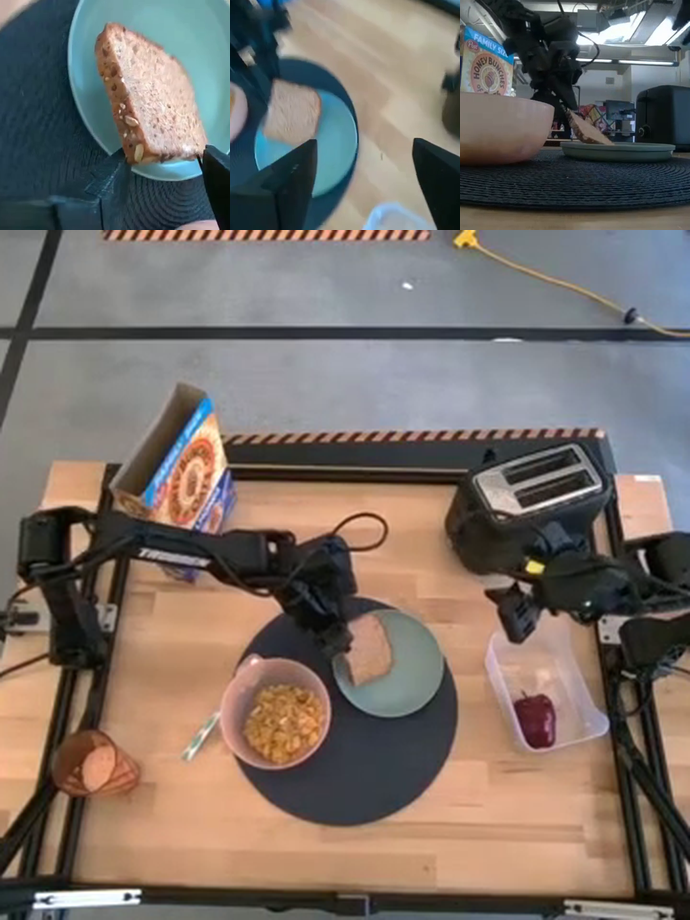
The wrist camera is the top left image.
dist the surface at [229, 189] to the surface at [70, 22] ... 149 mm
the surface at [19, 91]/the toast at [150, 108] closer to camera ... the toast at [150, 108]
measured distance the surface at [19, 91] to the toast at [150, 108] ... 88 mm
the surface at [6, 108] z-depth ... 142 mm
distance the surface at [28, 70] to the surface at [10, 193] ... 81 mm
